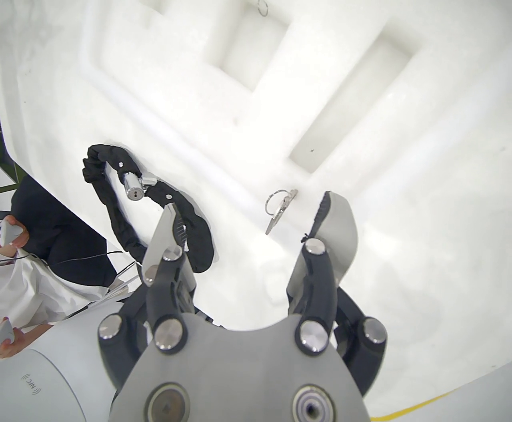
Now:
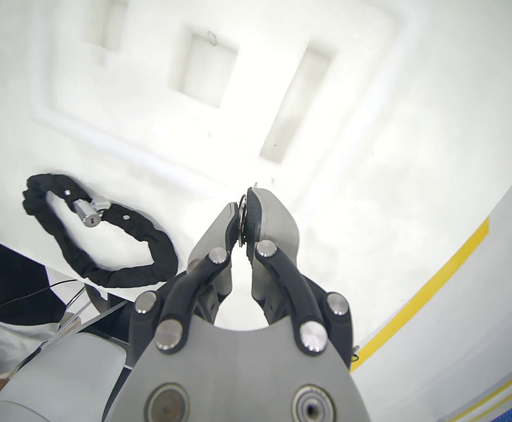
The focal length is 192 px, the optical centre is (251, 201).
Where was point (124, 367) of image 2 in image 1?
hidden
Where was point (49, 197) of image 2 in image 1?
[107, 168]
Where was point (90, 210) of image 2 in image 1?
[136, 184]
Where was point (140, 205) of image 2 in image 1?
[184, 186]
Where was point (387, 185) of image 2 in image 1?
out of view
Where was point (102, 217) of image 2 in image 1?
[146, 192]
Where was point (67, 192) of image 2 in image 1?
[120, 164]
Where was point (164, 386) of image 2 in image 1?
on the gripper
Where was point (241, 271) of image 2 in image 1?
[280, 280]
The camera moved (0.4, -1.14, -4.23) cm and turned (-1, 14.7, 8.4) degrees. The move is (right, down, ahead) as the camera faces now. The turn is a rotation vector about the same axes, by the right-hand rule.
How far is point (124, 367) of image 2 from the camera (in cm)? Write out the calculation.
Match in image 1: hidden, so can't triangulate
Depth by eye ≈ 37.8 cm
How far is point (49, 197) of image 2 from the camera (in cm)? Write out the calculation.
Match in image 1: (107, 168)
Lens distortion: too large to triangulate
Depth by eye ≈ 26.3 cm
